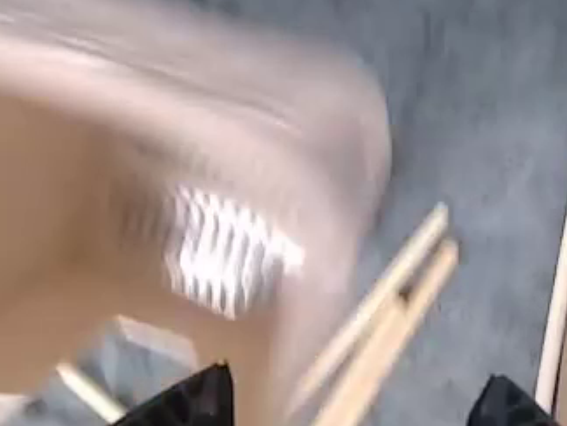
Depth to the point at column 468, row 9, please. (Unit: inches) About 9.4 inches
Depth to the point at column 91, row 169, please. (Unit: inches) About 9.7 inches
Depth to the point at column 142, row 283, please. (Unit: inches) About 10.1 inches
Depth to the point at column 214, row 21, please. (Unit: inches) About 9.6 inches
